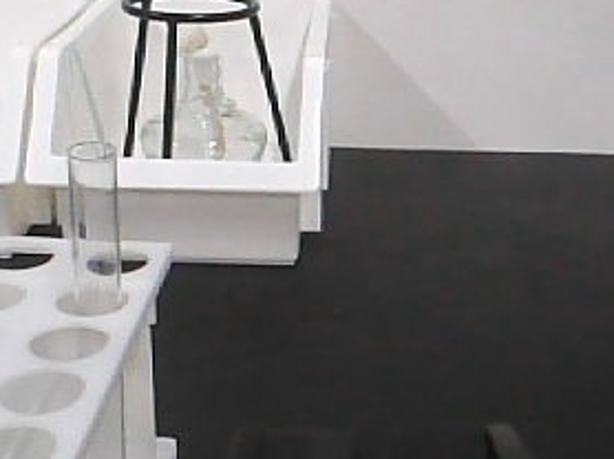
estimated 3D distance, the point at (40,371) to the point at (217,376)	0.192 m
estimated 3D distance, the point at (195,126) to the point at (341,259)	0.119 m
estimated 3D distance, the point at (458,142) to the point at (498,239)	0.166 m
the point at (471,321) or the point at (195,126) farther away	the point at (195,126)
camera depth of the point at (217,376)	0.508 m
